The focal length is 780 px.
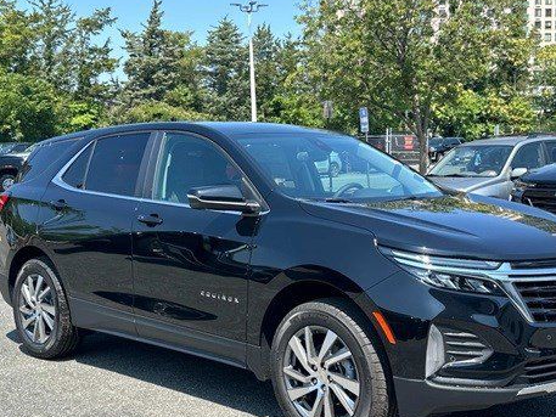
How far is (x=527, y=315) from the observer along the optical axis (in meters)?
3.63

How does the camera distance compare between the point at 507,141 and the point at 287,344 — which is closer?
the point at 287,344

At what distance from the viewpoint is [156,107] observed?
6605 cm

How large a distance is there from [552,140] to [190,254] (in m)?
9.71

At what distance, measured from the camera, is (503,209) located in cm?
468

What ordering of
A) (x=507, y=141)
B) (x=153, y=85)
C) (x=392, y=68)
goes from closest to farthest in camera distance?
(x=507, y=141), (x=392, y=68), (x=153, y=85)

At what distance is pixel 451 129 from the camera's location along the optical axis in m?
66.6

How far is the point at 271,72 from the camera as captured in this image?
79002 millimetres

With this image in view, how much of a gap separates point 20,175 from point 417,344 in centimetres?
405

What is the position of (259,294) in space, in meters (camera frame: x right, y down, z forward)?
(-0.10, 0.47, 4.25)

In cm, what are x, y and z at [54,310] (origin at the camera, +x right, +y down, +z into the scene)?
(-164, 75, 576)

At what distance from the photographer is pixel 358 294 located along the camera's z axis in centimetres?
381

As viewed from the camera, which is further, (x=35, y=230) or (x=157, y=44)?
(x=157, y=44)

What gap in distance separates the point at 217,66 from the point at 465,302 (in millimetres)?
76809

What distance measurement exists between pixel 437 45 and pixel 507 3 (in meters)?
2.70

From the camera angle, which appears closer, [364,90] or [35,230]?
[35,230]

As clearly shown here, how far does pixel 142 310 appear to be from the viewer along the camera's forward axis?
498 centimetres

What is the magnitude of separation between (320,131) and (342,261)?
73.7 inches

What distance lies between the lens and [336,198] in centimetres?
451

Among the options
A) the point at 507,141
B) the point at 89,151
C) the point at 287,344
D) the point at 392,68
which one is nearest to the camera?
the point at 287,344

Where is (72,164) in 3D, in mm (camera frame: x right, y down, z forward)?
(-1542, -328, 5904)

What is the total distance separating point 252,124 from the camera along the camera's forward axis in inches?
212

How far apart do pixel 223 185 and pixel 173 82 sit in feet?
222
